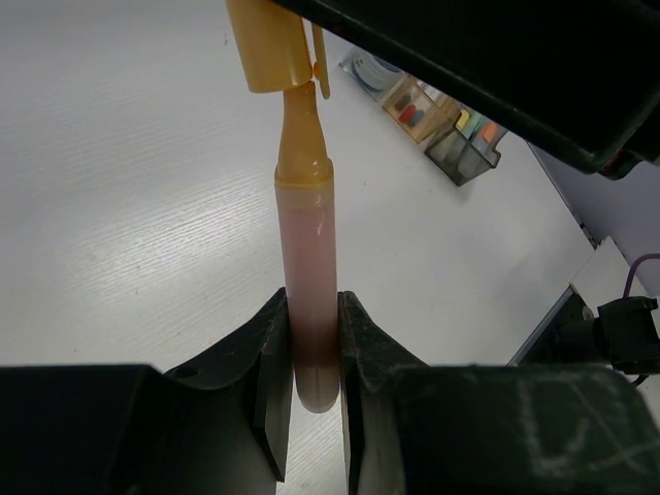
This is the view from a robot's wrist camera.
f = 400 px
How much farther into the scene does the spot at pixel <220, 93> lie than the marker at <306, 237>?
Roughly 0.328 metres.
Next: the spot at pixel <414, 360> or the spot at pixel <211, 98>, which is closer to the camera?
That's the spot at pixel <414, 360>.
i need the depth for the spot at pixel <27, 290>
Somewhere near 0.292 metres.
